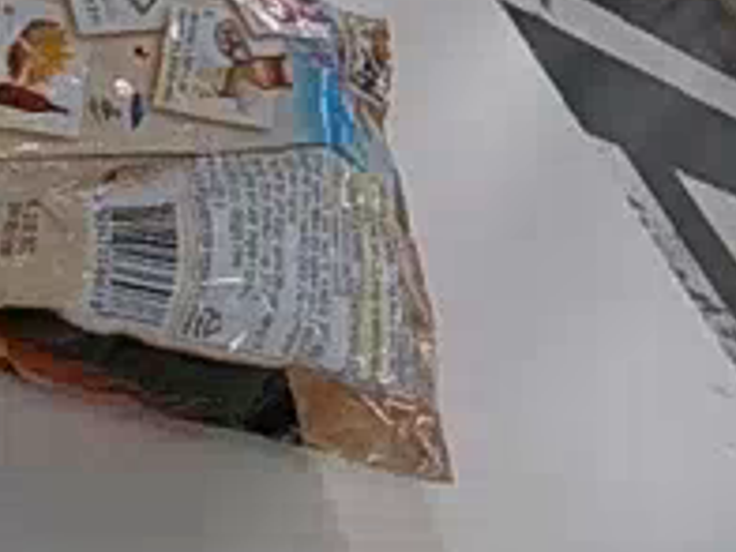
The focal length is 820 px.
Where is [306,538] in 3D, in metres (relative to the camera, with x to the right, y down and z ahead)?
(-0.018, 0.074, 0.231)

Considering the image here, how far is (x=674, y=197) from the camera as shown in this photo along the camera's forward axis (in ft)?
10.469

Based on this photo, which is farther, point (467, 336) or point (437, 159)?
point (437, 159)

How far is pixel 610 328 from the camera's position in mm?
428

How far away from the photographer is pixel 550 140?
54.8cm

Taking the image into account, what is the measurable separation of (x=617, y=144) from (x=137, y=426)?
3.172m

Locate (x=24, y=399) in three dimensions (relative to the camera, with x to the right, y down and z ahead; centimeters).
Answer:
(-8.9, 3.3, 20.2)

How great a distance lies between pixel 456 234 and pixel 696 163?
139.48 inches

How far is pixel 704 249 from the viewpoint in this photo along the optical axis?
3028 millimetres

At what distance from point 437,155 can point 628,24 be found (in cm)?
466.6

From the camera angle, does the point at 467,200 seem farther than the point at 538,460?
Yes

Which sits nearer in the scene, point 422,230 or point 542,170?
point 422,230

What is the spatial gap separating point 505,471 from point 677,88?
4419mm

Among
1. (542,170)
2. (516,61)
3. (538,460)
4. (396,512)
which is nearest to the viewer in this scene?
(396,512)

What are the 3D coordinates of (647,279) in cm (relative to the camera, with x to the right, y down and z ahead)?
(15.4, 0.2, 49.2)

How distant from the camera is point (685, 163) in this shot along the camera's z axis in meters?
3.561

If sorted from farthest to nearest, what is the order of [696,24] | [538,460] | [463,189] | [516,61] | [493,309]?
[696,24] → [516,61] → [463,189] → [493,309] → [538,460]

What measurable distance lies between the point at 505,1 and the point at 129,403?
11.930ft

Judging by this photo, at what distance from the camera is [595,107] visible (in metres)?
3.347

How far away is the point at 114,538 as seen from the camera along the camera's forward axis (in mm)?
194

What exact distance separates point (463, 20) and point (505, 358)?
33.8 centimetres

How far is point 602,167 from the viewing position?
1.852 ft

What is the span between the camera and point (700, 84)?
4.664m
